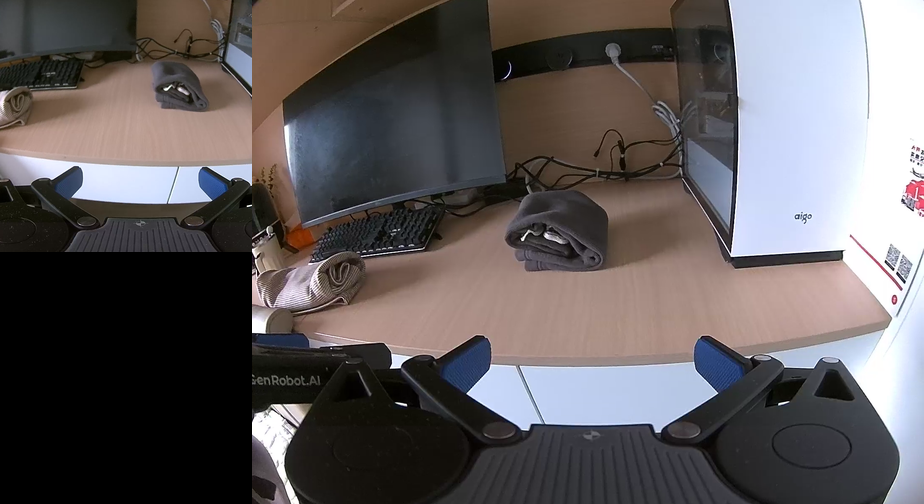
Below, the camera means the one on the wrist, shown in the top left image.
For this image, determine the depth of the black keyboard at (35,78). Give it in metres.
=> Its depth is about 0.52 metres.
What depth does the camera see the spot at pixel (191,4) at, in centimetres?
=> Roughly 57 centimetres.
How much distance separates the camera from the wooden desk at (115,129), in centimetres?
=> The camera is 38 centimetres from the wooden desk at (115,129).
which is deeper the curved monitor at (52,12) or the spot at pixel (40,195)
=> The curved monitor at (52,12) is deeper.
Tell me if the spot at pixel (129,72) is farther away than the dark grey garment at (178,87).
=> Yep
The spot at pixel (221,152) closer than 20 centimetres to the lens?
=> Nope
